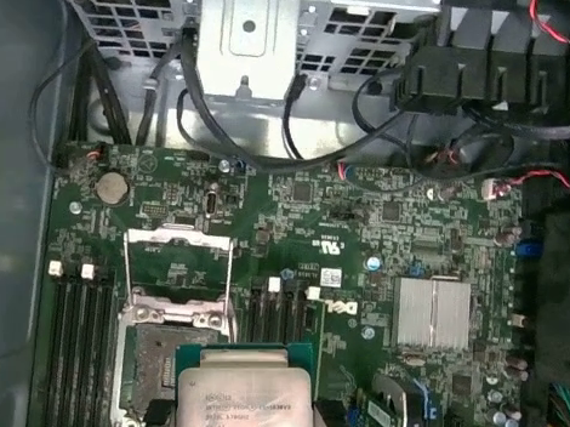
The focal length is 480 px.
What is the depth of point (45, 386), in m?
0.302
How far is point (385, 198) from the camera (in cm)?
31.1
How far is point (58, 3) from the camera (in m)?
0.304
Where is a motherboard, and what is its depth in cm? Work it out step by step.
Position in the image: (175, 249)
Endpoints: (40, 303), (514, 317)
Size in pixels = √((514 - 40)² + (317 - 303)²) = 474 px
Physical size ≈ 30.3 cm
Distance = focal length · physical size / size in pixels = 480 · 30.3 / 474 = 30.7 cm
